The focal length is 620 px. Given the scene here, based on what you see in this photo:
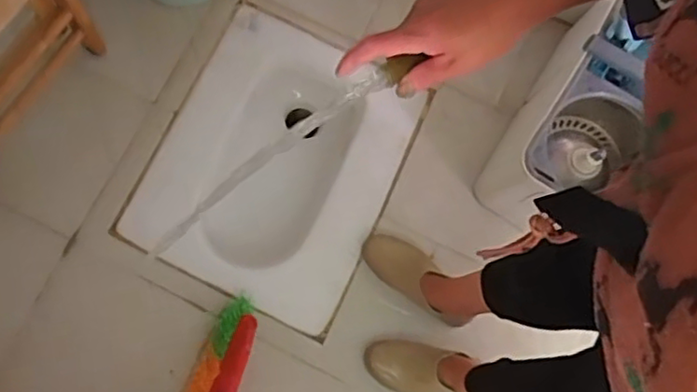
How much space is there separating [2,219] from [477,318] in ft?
2.713

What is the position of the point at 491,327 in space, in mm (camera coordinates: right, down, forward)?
(228, 211, 1052)

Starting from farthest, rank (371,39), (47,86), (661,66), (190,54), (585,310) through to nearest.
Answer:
(190,54), (47,86), (585,310), (371,39), (661,66)

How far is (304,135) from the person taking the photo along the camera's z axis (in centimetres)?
132.1

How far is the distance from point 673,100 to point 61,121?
3.326ft

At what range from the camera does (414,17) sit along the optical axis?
458mm

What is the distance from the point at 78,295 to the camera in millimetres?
1029

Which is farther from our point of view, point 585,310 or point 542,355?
point 542,355

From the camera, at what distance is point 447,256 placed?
3.770 feet

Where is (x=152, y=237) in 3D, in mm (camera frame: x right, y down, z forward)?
(-358, 76, 1107)

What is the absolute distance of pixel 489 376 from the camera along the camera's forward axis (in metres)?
0.970

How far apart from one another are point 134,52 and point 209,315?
50.3cm

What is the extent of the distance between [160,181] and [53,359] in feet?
1.165

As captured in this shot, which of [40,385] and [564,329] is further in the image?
[40,385]

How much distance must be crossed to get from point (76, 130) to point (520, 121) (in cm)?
80.5

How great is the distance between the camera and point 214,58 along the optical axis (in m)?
1.140

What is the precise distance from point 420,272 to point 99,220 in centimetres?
57.0

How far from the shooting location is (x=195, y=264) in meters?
1.074

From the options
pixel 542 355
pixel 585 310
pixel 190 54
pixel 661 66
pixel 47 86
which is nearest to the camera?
pixel 661 66

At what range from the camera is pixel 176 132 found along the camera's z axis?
1.144 metres

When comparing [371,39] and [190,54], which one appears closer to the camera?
[371,39]

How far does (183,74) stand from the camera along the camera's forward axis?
1.146m

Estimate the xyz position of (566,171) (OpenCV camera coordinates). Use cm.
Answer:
(36.0, -4.3, 108.1)
